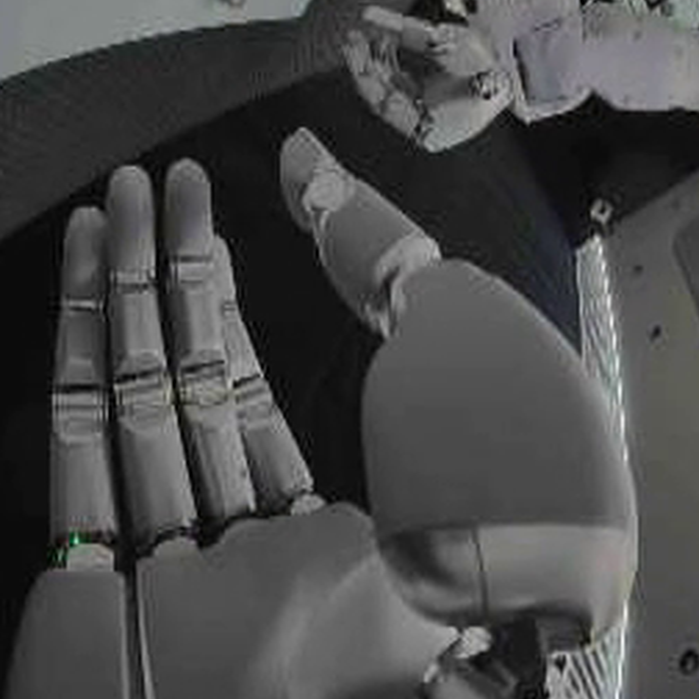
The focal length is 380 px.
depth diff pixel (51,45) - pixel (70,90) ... -5 cm
